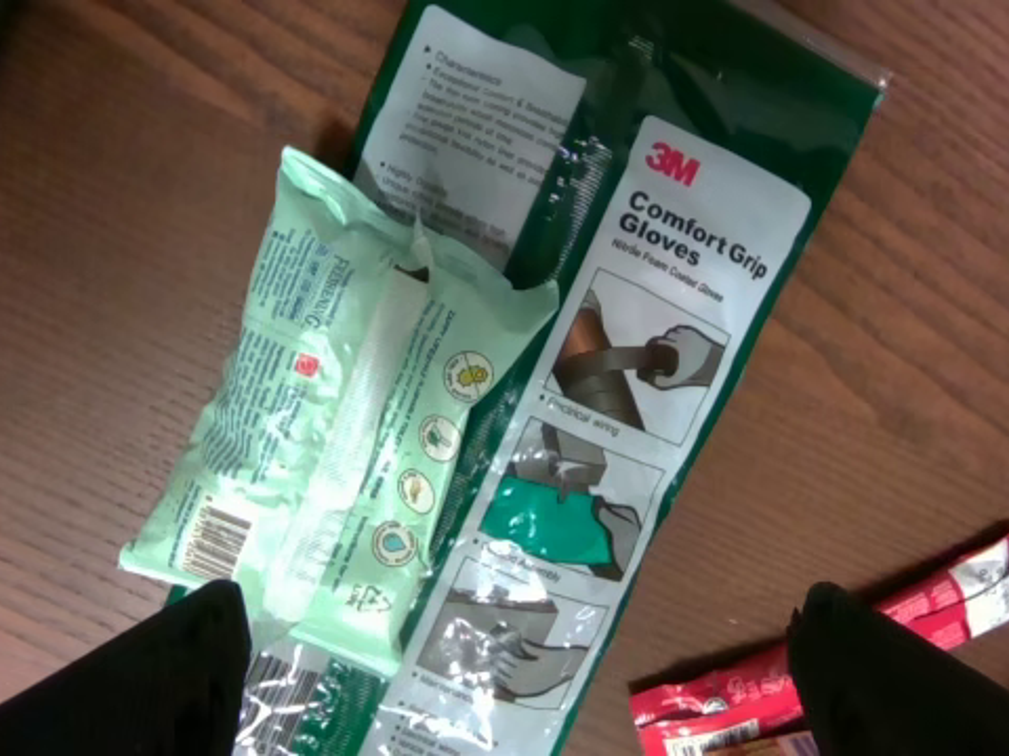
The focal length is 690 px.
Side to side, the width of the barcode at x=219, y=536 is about 0.6 in.
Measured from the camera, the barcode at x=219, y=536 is 7.2 in away.
